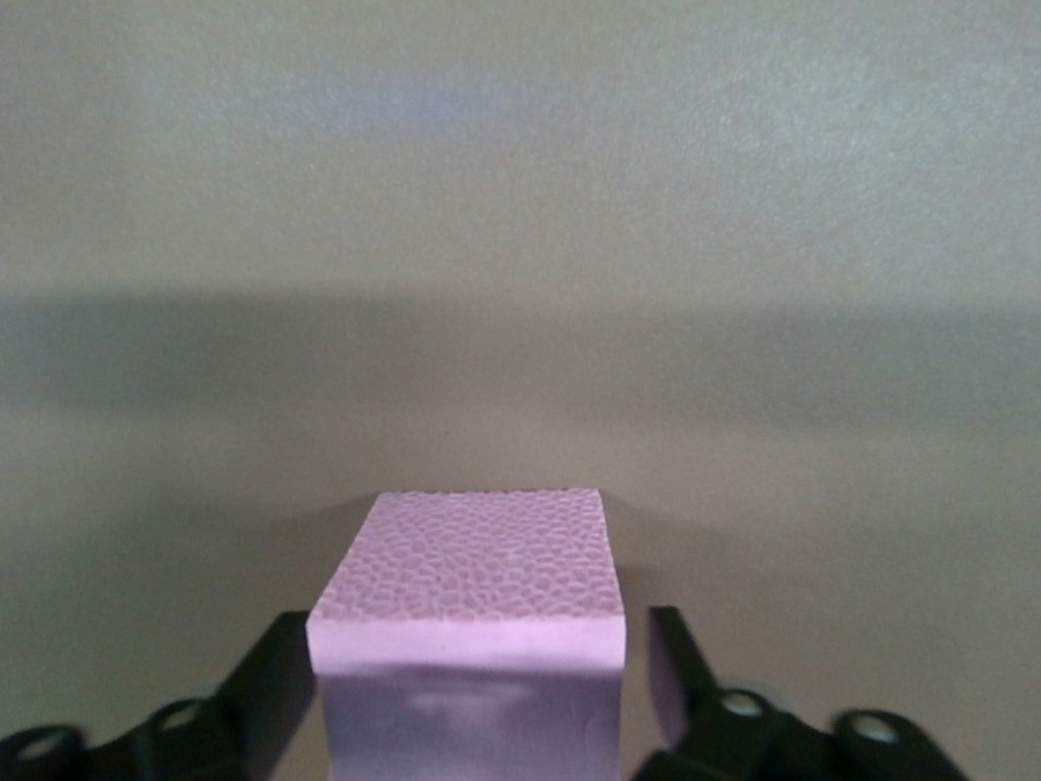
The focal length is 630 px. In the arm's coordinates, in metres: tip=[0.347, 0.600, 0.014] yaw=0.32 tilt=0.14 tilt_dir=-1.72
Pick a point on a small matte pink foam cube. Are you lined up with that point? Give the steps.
Small matte pink foam cube: pixel (467, 622)
Where the gripper would land: (483, 622)
Offset right in the image ≈ 0.003 m
Offset up in the image ≈ 0.028 m
Image right, in the arm's axes = (cos(yaw), sin(yaw)) = (cos(0.32), sin(0.32)) = (0.949, 0.315)
Image up, in the arm's axes = (-sin(yaw), cos(yaw)) = (-0.315, 0.949)
Move = offset right × image right + offset up × image up = 0.003 × (0.949, 0.315) + 0.028 × (-0.315, 0.949) = (-0.006, 0.028) m
New position = tip + move = (0.347, 0.600) + (-0.006, 0.028) = (0.341, 0.628) m
Length of the move = √((-0.006)² + 0.028²) = 0.029 m
Lined up (within 0.02 m)? 0.029 ≥ 0.02, so no
